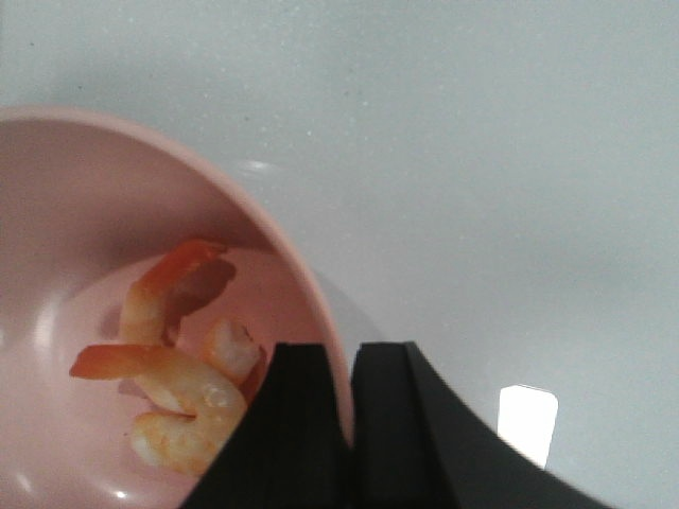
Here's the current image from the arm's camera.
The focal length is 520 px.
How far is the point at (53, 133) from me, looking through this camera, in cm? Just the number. 13
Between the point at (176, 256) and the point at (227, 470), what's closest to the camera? point at (227, 470)
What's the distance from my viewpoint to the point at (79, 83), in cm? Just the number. 17
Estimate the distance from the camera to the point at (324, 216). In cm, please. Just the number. 16
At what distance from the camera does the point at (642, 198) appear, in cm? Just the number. 15
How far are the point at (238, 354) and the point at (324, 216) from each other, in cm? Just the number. 5
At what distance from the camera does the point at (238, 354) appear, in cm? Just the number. 16
